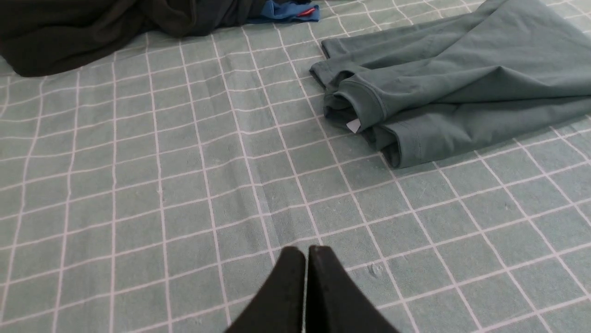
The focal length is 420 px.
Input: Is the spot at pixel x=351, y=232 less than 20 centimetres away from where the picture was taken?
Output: No.
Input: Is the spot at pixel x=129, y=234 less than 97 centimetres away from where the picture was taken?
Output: Yes.
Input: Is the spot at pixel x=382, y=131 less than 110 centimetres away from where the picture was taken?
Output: Yes.
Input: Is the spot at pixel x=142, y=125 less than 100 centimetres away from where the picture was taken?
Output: Yes.
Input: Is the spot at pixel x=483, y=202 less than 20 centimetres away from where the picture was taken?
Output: No.
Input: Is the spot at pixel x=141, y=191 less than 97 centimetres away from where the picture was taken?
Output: Yes.
